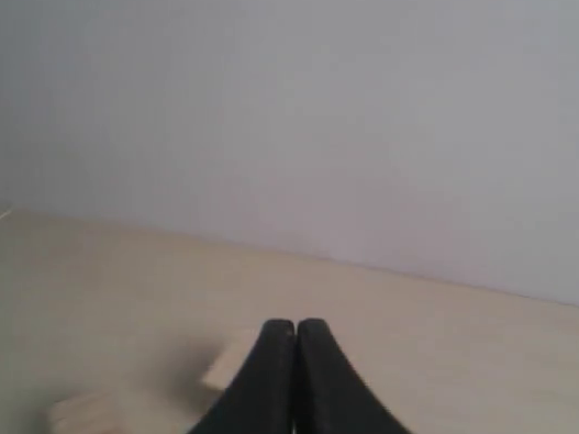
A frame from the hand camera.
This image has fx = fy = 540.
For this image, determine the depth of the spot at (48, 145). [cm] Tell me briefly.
Roughly 82.0 cm from the viewpoint.
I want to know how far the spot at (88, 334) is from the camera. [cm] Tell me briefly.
69.9 cm or so.
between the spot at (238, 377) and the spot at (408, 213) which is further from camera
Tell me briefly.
The spot at (408, 213) sits farther back.
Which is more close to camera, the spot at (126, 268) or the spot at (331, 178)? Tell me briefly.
That would be the spot at (331, 178).
